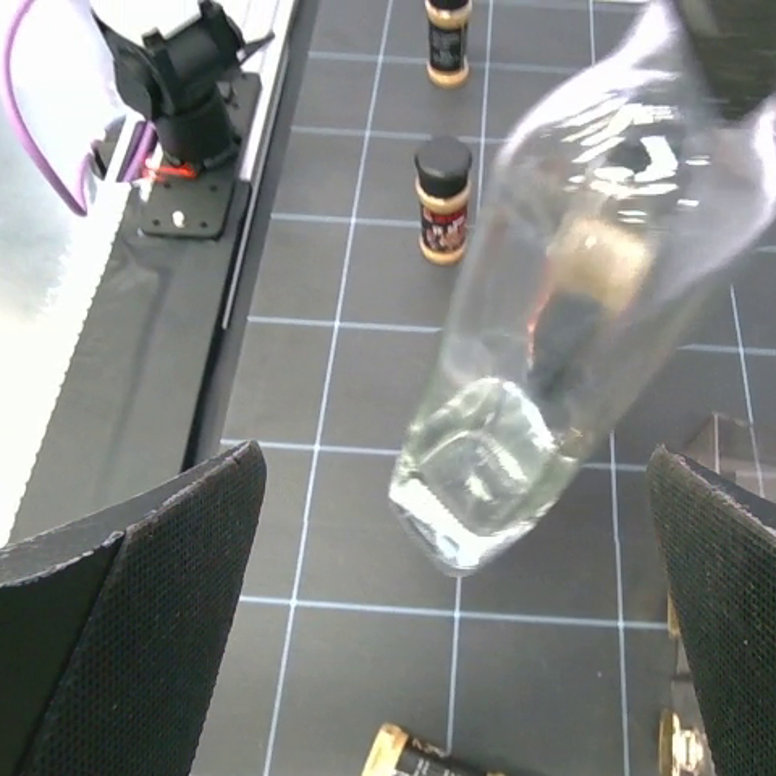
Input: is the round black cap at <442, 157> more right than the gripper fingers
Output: Nope.
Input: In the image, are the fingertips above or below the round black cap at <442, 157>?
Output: In the image, the fingertips are below the round black cap at <442, 157>.
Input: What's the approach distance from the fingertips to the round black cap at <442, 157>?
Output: About 32.6 centimetres along the axis.
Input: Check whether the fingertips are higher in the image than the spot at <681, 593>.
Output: Yep.
